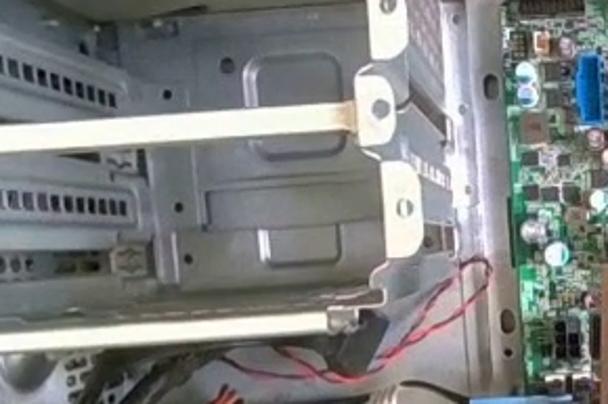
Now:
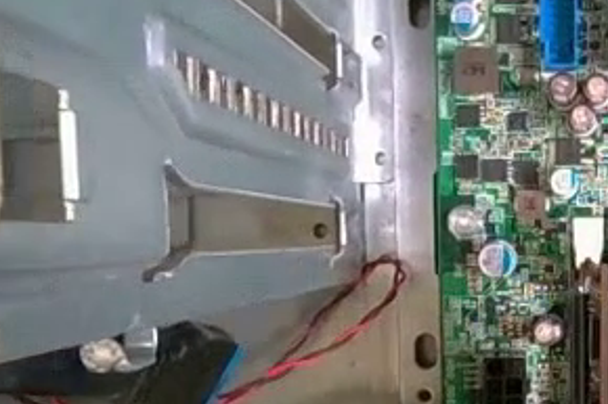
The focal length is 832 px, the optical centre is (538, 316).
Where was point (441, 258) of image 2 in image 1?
[516, 256]
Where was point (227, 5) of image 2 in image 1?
[418, 120]
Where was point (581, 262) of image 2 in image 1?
out of view
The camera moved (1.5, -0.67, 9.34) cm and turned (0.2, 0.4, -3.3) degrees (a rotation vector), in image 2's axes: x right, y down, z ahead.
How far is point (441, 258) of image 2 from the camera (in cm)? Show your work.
Match in image 1: (516, 256)
Lens distortion: small
Corrected for the turn = (516, 256) rotated by (-0.2, -0.4, 3.3) degrees = (514, 258)
Disparity in x = 514 − 441 = 73 px
Pixels from centre = 514 − 538 = -24 px
Depth = (focal length × move right − pixels from centre × move ahead) / disparity = (832 × 1.5 − (-24) × 9.34) / 73 = (1248 − (-224.16)) / 73 = 1472.16 / 73 = 20.2 cm
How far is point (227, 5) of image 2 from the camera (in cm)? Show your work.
Match in image 1: (418, 120)
Lens distortion: small
Corrected for the turn = (418, 120) rotated by (-0.2, -0.4, 3.3) degrees = (424, 116)
Disparity in x = 424 − 227 = 197 px
Pixels from centre = 424 − 538 = -114 px
Depth = (focal length × move right − pixels from centre × move ahead) / disparity = (832 × 1.5 − (-114) × 9.34) / 197 = (1248 − (-1064.76)) / 197 = 2312.76 / 197 = 11.7 cm
